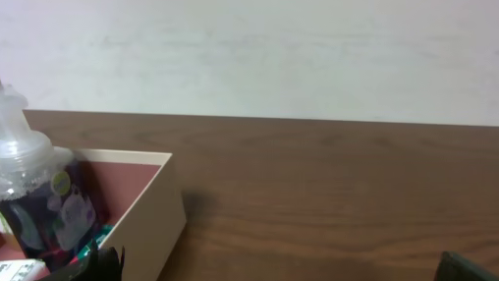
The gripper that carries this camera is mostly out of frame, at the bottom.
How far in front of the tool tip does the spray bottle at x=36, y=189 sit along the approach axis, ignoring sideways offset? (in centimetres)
approx. 16.4 cm

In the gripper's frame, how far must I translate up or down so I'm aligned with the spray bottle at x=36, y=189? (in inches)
2.6 in down

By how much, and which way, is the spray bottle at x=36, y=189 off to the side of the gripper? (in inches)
8.2 in left

